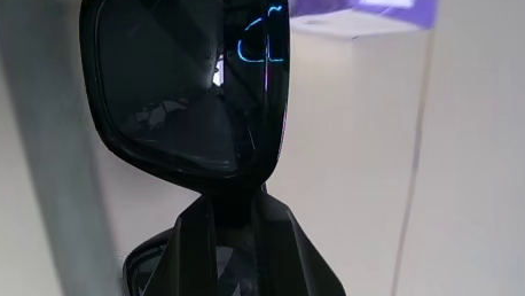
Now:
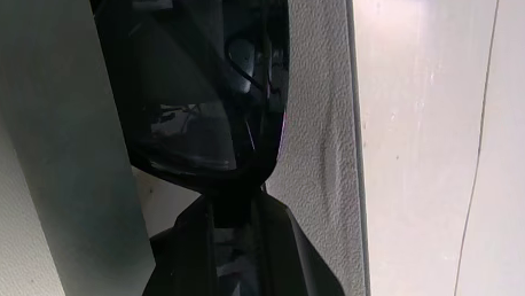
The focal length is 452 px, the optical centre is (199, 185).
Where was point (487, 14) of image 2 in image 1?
[418, 55]
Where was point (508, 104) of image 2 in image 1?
[446, 131]
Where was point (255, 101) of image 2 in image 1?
moved
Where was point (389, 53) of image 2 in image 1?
[316, 84]
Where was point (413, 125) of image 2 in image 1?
[341, 142]
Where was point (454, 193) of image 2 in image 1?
[388, 201]
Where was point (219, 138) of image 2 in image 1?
moved
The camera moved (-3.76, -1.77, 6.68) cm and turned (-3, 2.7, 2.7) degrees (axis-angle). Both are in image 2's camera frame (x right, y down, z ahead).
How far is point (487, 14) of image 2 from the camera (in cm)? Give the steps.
Match in image 1: (418, 55)
Lens distortion: too large to triangulate
Depth ≈ 29.4 cm
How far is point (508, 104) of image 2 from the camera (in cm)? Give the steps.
Match in image 1: (446, 131)
Lens distortion: too large to triangulate
Depth ≈ 34.1 cm
